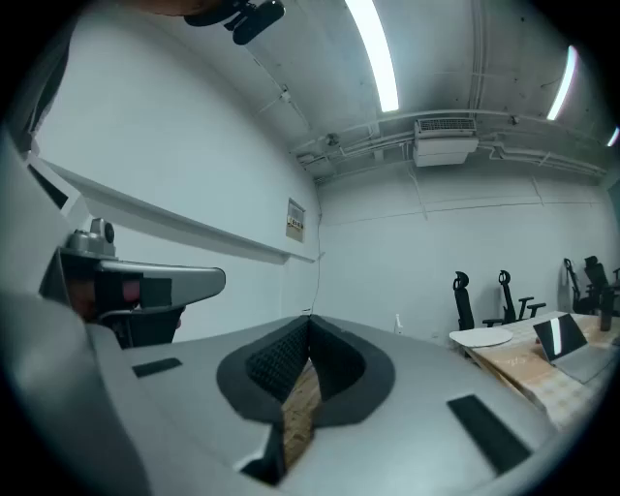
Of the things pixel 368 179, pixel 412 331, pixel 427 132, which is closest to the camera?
pixel 427 132

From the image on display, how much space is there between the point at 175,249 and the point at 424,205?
2703 millimetres

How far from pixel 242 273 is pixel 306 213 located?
1.259 meters

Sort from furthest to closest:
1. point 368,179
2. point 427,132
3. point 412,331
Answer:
point 368,179 → point 412,331 → point 427,132

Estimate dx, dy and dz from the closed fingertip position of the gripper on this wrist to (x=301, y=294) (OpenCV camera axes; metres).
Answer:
(-0.109, 0.575, 1.828)

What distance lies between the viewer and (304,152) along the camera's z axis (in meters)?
1.904

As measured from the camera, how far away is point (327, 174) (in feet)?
7.645

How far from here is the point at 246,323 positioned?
1.224m

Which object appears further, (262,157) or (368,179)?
(368,179)

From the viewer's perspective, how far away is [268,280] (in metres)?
1.546

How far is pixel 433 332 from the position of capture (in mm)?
1328

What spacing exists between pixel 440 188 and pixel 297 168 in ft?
6.848

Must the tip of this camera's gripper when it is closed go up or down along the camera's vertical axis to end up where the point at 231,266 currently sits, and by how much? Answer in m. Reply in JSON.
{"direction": "down", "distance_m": 0.110}

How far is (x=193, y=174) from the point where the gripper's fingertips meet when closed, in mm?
1165

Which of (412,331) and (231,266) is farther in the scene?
(412,331)

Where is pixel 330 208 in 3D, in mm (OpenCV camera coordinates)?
(347, -662, 2412)

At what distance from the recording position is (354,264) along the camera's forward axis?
2036 mm

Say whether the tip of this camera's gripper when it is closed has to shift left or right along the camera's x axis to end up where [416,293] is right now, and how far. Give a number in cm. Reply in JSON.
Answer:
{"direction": "right", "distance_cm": 132.7}

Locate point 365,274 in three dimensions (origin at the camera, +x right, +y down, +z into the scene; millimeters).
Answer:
(762, 369, 1925)

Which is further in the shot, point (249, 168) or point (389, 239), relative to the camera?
point (389, 239)

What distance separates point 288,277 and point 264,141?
1604 mm

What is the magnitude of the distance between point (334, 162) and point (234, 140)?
4.884ft

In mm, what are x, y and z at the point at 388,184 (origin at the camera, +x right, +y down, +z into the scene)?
(1202, -970, 1981)

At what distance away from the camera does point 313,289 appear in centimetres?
221.7

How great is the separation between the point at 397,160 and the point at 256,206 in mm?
2182

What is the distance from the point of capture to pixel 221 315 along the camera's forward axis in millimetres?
1017

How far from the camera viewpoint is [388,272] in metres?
1.778
